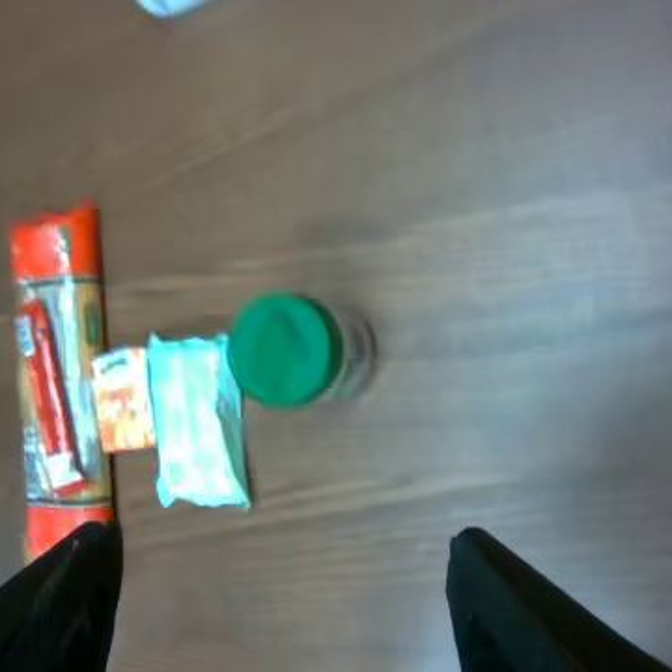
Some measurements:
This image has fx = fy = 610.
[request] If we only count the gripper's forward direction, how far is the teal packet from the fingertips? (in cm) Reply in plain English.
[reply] 31 centimetres ahead.
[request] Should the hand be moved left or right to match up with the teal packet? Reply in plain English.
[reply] I'm going with left.
